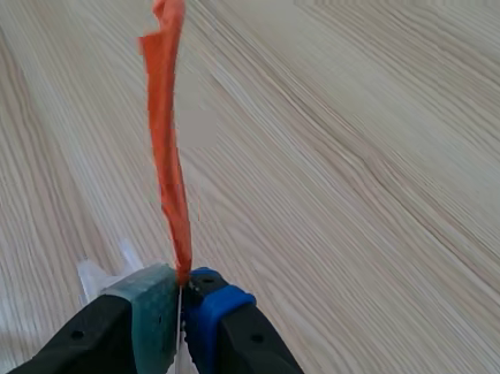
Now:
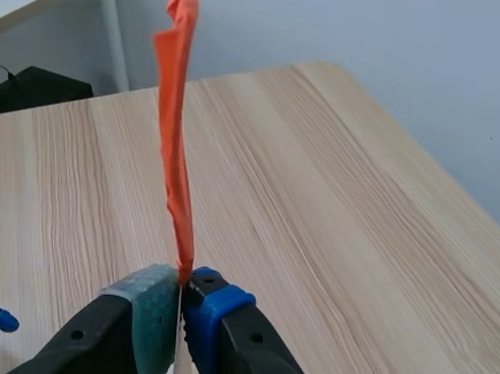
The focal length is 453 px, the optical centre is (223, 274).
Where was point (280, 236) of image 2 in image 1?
[254, 88]
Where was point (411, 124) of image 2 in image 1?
out of view
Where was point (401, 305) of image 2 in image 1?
[430, 129]
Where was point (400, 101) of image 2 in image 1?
out of view
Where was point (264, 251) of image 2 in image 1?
[237, 110]
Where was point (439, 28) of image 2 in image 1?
out of view
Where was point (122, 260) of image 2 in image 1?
[62, 167]
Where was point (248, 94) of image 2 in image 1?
out of view
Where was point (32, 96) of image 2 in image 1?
out of view
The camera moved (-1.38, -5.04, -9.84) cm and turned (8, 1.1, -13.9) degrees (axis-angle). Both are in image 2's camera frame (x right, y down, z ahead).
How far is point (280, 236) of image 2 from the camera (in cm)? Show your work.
Match in image 1: (254, 88)
Lens distortion: small
Without the rotation = (254, 88) rotated by (-8, -1.1, 13.9) degrees = (279, 169)
Disparity in y = 169 − 236 = -67 px
Pixels from centre = 169 − 274 = -105 px
Depth = (focal length × move down − pixels from centre × move ahead) / disparity = (453 × (-5.04) − (-105) × (-9.84)) / (-67) = (-2283.12 − 1033.2) / (-67) = -3316.32 / (-67) = 49.5 cm
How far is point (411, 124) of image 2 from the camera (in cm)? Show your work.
Match in image 1: out of view, so can't triangulate
Depth ≈ 80.3 cm
